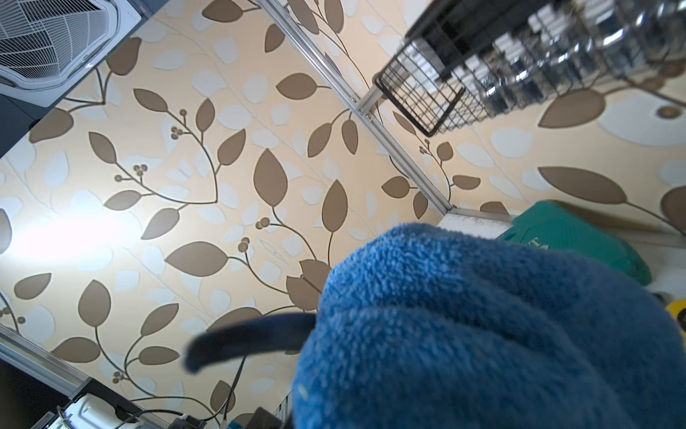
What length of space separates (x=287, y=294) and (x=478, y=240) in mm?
761

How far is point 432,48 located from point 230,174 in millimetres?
652

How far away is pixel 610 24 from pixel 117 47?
90.8 centimetres

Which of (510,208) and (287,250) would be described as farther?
(287,250)

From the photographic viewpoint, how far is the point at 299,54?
709mm

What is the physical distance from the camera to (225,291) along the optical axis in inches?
28.34

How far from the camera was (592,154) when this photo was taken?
33.9 centimetres

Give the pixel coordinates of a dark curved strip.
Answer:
(252, 334)

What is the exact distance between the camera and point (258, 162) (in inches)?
27.89

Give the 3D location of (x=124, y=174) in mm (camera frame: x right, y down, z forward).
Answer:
(-597, -88, 639)

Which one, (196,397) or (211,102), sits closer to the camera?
(211,102)

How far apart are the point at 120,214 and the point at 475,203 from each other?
0.97 metres

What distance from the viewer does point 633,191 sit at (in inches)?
13.14

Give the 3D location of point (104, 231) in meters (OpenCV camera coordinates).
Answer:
(-0.652, 0.054, 0.640)

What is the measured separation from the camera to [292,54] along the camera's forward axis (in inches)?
27.74

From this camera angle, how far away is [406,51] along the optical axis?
7.82 inches

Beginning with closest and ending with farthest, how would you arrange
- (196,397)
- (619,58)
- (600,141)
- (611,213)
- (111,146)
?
(619,58), (600,141), (611,213), (111,146), (196,397)

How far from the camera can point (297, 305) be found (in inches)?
30.29
